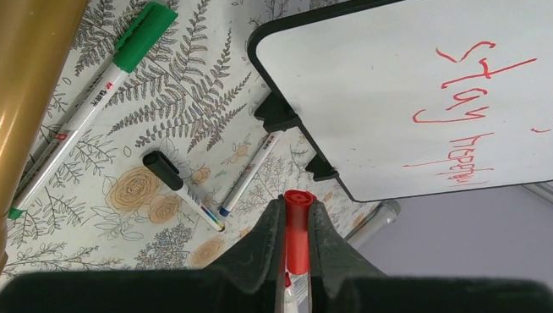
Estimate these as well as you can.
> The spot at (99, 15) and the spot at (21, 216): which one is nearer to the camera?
spot at (99, 15)
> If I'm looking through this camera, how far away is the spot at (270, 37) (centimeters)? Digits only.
22
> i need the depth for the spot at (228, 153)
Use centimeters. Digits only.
32
